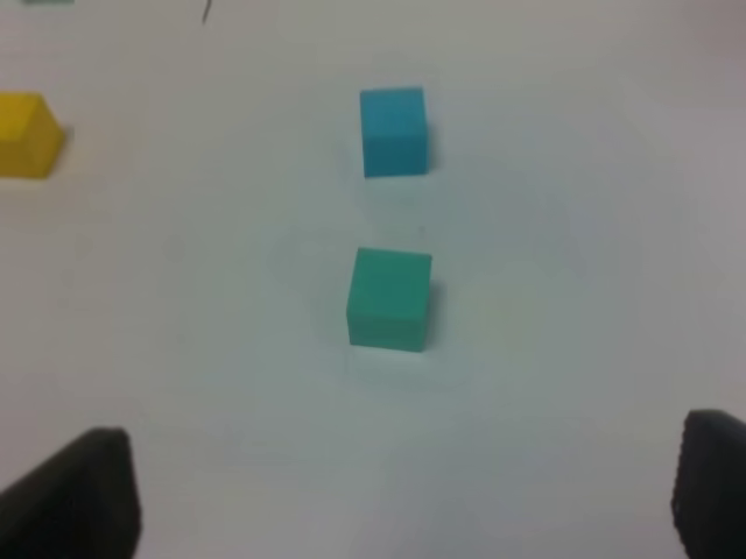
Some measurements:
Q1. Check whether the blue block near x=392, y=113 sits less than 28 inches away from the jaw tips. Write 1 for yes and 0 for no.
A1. 1

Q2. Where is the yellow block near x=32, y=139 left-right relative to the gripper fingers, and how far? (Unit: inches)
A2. 8.3 inches to the left

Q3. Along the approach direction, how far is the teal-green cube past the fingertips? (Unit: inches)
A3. 8.9 inches

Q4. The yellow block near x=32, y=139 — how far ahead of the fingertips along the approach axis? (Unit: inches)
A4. 13.4 inches

